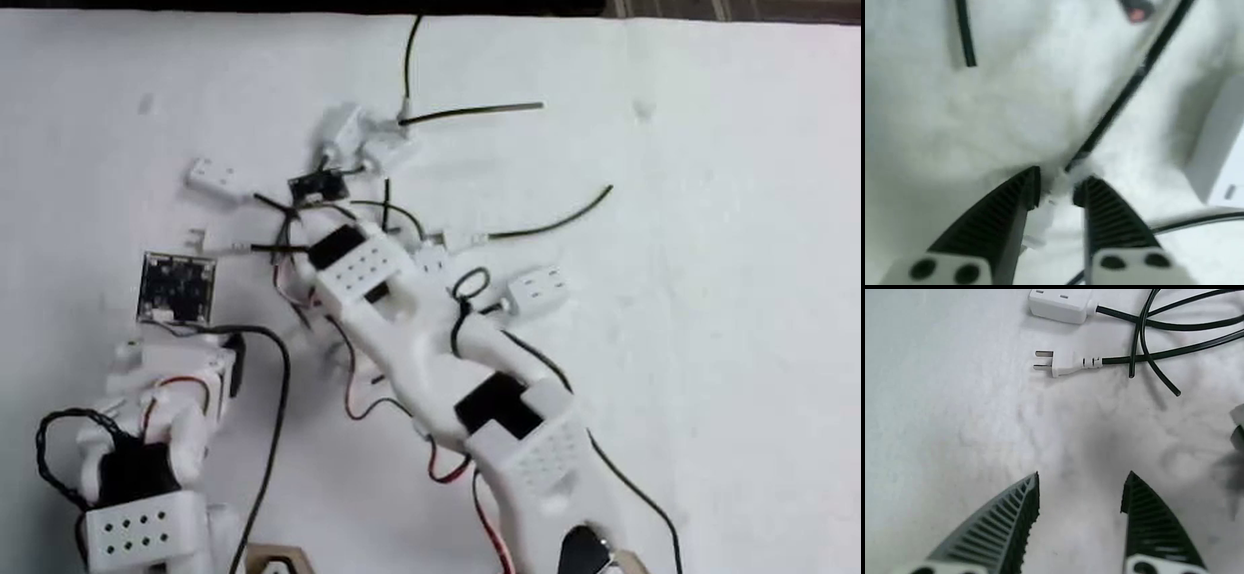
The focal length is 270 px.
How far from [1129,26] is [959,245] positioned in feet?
0.30

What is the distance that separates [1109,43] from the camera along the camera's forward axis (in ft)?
0.30

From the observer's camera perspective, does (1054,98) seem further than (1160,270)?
Yes

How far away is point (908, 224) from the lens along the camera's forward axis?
129mm

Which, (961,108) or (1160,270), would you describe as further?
(961,108)

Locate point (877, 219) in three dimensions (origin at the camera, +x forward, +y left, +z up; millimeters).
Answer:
(128, 88, -37)

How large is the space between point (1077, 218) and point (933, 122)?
2.96 inches

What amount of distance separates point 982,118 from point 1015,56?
2.8 centimetres

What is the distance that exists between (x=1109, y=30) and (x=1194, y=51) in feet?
0.10

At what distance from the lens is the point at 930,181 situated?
0.12 meters

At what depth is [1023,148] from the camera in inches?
4.35

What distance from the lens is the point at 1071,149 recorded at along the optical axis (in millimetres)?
110

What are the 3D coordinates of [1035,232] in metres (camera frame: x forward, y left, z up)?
(0.129, 0.012, -0.043)

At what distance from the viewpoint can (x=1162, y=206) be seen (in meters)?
0.12

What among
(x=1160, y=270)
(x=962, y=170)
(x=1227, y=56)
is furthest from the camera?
(x=962, y=170)

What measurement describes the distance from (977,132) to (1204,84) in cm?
8.8

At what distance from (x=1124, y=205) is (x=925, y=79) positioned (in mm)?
88

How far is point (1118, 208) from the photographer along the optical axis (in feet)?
0.33

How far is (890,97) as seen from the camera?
4.05 inches

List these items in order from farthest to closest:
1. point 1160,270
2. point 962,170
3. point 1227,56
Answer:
point 962,170, point 1227,56, point 1160,270

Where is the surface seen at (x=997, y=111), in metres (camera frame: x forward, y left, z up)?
(0.104, 0.024, 0.012)

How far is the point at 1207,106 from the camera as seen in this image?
0.332ft
